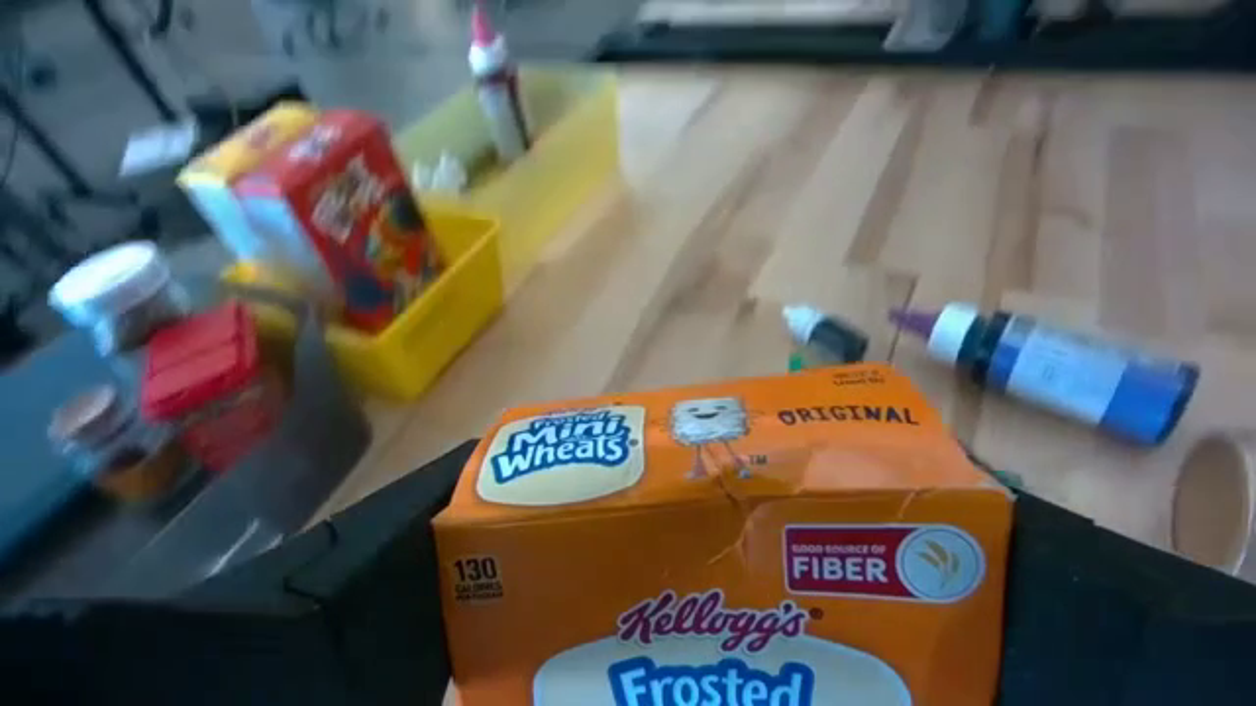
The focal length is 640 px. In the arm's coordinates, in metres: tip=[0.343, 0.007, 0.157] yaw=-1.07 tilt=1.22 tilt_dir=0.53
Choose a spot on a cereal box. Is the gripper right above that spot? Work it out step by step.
Cereal box: at (727, 550)
Going straight down, the gripper lands at: (692, 469)
Gap right in the picture: about 0.003 m
Gap up in the picture: about -0.029 m
Picture right, in the arm's axes = (cos(yaw), sin(yaw)) = (cos(-1.07), sin(-1.07)) = (0.480, -0.877)
Picture up, in the arm's axes = (-sin(yaw), cos(yaw)) = (0.877, 0.480)
Move = gap right * picture right + gap up * picture up = 0.003 * (0.480, -0.877) + (-0.029) * (0.877, 0.480) = (-0.024, -0.017) m
Target = tip + move = (0.343, 0.007) + (-0.024, -0.017) = (0.319, -0.010) m
Length of the move = sqrt((-0.024)^2 + (-0.017)^2) = 0.029 m
Lined up (within 0.02 m)? 0.029 >= 0.02, so no
